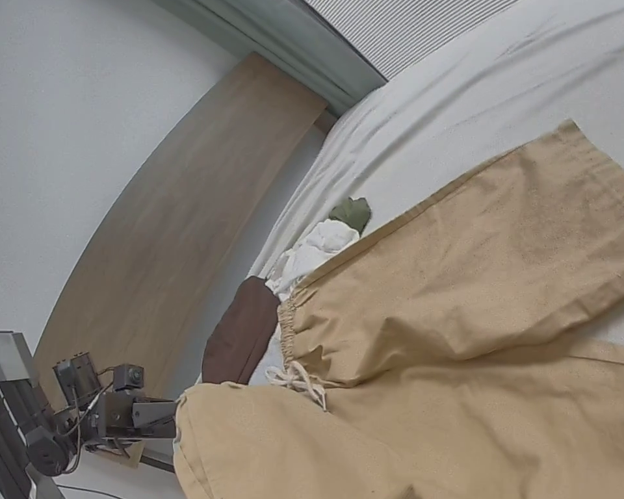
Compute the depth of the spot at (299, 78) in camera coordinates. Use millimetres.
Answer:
1422
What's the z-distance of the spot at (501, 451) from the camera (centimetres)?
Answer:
17
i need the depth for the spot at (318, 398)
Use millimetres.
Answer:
353
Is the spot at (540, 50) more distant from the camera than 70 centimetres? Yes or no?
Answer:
No
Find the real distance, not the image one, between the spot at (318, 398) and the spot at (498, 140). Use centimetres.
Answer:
39
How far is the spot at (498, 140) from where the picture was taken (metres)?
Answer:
0.40
